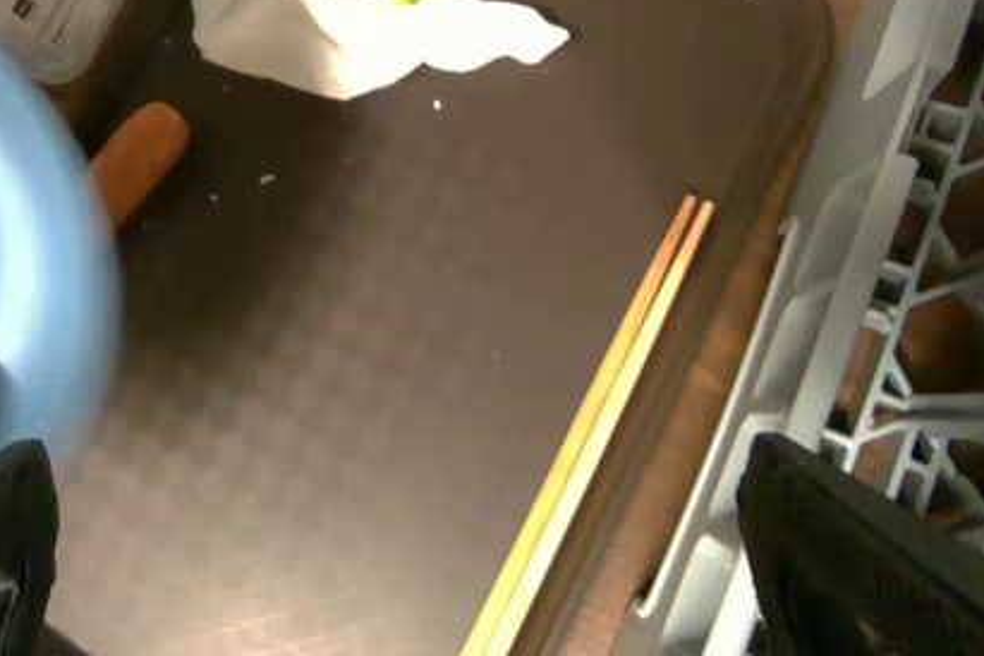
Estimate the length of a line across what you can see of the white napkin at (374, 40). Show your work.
Actual size: about 17.0 cm
Opposite edges: (194, 23), (545, 56)
Apparent size = sqrt((545 - 194)^2 + (56 - 23)^2) = 353 px
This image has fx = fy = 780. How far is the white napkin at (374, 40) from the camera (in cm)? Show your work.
Depth = focal length * actual size / apparent size = 780 * 17.0 / 353 = 37.6 cm
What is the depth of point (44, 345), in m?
0.258
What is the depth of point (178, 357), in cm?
34.5
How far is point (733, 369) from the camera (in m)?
0.298
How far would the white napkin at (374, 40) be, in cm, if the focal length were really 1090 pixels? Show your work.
Depth = focal length * actual size / apparent size = 1090 * 17.0 / 353 = 52.5 cm
